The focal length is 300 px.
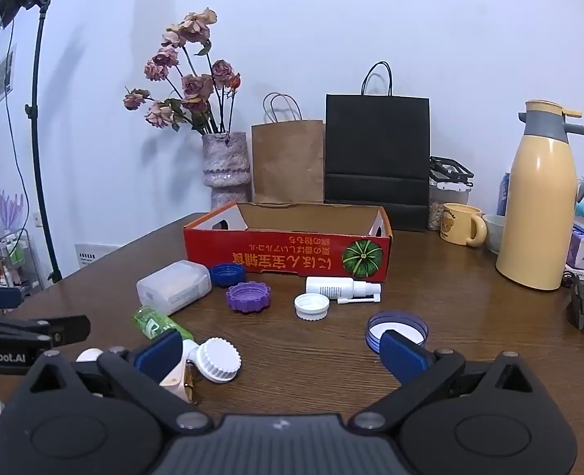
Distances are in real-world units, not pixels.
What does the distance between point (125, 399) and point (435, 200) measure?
0.757m

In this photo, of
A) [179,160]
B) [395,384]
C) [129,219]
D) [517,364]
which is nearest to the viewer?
[517,364]

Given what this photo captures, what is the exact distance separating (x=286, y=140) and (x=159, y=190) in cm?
51.2

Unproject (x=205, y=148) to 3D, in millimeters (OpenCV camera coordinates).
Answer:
(-235, -248, 784)

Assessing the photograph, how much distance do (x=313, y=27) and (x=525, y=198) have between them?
2.313ft

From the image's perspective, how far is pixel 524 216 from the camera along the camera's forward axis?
0.390 metres

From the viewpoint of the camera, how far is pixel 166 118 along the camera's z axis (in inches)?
27.61

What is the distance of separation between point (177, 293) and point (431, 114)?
29.88 inches

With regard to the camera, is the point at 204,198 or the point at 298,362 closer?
the point at 298,362

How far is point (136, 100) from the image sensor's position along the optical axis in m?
0.741

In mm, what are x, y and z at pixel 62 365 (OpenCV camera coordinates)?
(-64, 34, 60)

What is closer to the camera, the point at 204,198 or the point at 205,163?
the point at 205,163

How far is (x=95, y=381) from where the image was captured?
0.067 m

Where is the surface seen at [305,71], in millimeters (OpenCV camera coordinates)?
(42, -472, 768)

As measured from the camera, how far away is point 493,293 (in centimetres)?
38.9

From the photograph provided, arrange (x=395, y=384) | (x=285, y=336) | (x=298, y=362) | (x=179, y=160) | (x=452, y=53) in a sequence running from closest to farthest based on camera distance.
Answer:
1. (x=395, y=384)
2. (x=298, y=362)
3. (x=285, y=336)
4. (x=452, y=53)
5. (x=179, y=160)

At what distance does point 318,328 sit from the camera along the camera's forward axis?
1.084 feet

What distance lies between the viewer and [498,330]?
0.298m

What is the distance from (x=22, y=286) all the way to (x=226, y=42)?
180.1cm

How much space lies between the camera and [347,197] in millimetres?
732

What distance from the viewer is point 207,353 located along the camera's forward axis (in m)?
0.240

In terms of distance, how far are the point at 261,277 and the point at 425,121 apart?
0.524m
